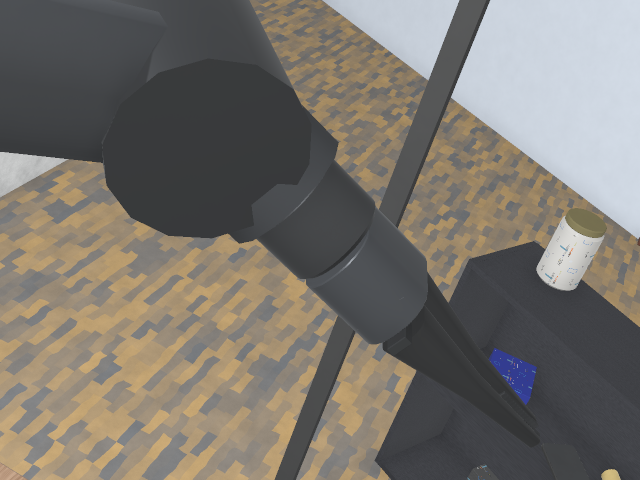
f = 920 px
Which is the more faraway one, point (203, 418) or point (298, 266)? Point (203, 418).
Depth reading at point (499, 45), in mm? 3702 mm.
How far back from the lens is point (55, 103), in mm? 391 mm.
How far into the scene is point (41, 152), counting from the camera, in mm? 414 mm.
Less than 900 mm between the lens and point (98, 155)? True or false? True.
